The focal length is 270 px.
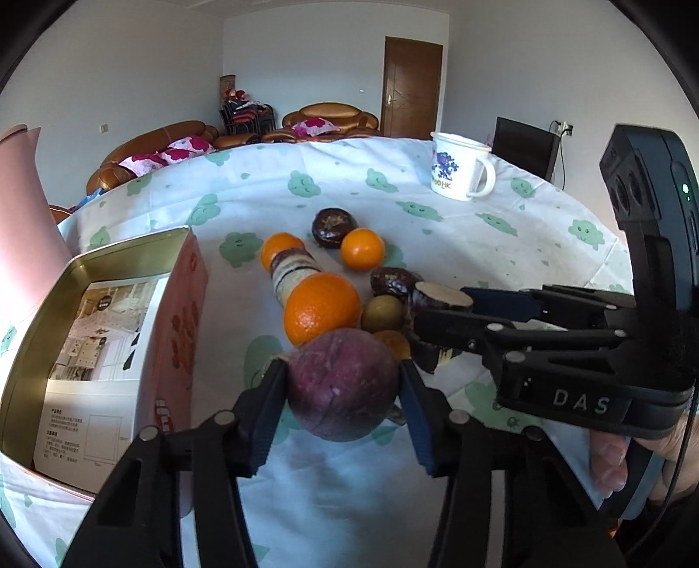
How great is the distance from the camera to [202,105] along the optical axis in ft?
8.895

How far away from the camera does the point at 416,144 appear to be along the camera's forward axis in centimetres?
43.5

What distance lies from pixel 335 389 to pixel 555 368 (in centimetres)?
7.6

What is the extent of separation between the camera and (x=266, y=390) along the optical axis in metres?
0.090

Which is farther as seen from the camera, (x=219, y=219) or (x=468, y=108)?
(x=468, y=108)

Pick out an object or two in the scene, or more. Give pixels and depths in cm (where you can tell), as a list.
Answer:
- small yellow-green fruit (382,313): 15.6 cm
- round purple fruit (343,385): 9.4 cm
- open pink tin (100,341)

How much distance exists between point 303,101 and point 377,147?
13.207 feet

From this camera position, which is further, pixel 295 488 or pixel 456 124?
pixel 456 124

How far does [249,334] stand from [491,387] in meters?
0.157

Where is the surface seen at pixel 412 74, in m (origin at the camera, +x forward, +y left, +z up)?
(2.841, -1.061, 3.374)

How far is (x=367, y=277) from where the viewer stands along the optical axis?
0.697 feet

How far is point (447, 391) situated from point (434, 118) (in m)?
4.486

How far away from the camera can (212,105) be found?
2.933 meters

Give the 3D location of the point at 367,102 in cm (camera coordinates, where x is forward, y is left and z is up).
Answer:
(322.4, -38.8, 297.4)

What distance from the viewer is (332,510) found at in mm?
92

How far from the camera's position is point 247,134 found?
2894 millimetres

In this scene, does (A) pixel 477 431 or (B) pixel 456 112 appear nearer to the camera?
(A) pixel 477 431

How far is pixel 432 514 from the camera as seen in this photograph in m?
0.088
